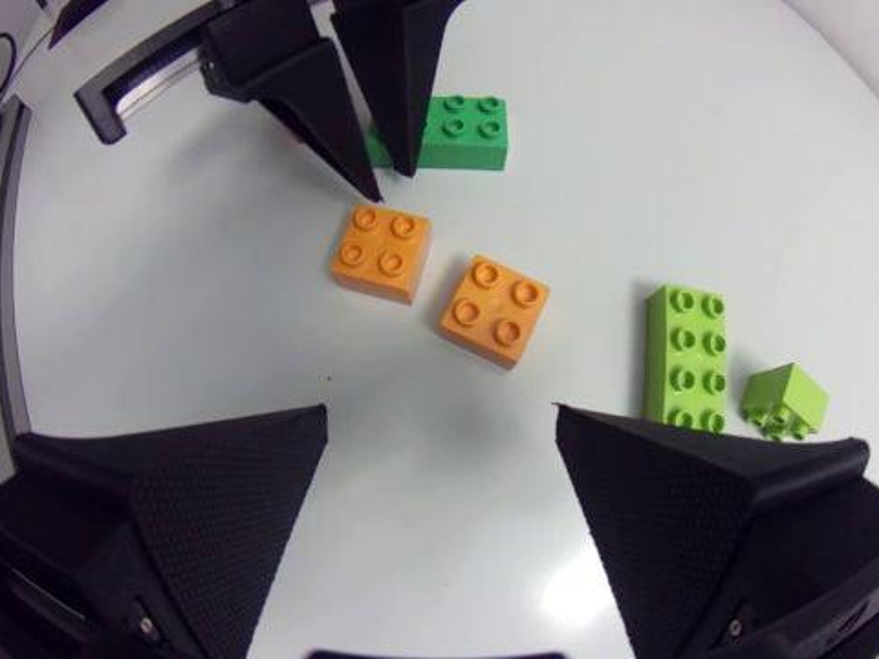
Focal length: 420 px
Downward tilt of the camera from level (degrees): 76 deg
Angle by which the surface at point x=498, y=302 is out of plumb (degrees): 87 deg
